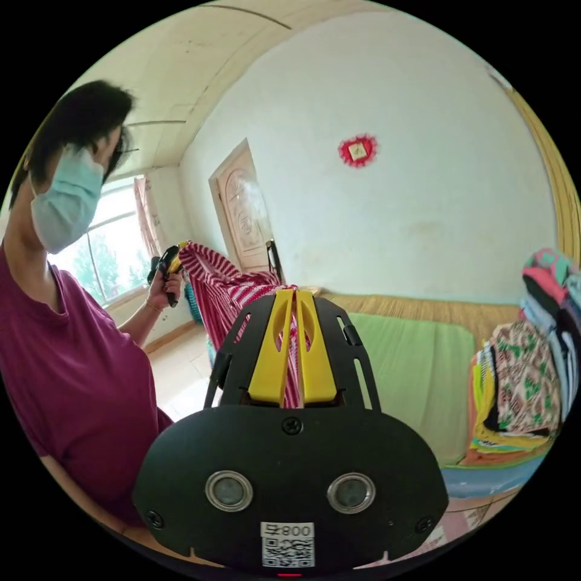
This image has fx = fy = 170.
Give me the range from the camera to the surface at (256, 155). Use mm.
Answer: 1849 mm
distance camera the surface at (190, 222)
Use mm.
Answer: 3700 mm
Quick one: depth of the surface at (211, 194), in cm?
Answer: 281.0 cm
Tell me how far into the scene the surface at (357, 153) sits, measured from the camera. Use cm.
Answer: 115.6 cm
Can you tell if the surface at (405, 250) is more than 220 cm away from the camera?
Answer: nope
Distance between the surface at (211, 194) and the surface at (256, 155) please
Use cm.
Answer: 145.7 cm
